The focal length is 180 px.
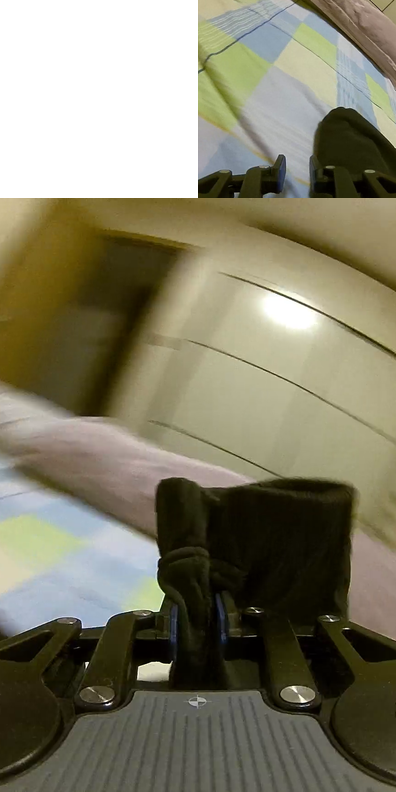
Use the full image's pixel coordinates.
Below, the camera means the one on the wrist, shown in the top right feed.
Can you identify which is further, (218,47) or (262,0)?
(262,0)

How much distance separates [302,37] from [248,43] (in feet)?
0.689

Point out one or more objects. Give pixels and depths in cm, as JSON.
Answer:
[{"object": "checked bedsheet", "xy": [229, 61], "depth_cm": 23.8}, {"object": "black garment", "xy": [354, 140], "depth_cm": 24.0}]

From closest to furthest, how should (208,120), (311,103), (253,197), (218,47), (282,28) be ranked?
(253,197), (208,120), (218,47), (311,103), (282,28)

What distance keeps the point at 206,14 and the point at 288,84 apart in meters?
0.201

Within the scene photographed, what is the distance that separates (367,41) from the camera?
70.4 cm

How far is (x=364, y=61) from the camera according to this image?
2.276 ft

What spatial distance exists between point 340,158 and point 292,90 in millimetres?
129

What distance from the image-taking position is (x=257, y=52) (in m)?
0.295

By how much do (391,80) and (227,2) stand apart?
2.403 ft

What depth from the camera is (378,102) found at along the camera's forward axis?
1.728 ft

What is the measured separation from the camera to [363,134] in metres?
0.260

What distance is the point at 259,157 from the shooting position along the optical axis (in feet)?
0.579

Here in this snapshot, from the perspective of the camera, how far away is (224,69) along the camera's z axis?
0.728 ft

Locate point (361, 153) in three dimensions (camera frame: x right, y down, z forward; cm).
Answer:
(8.9, 7.5, 23.2)

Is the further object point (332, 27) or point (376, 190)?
point (332, 27)

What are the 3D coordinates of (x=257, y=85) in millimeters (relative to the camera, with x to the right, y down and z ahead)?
(-54, -19, 245)

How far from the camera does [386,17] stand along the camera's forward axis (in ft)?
2.650
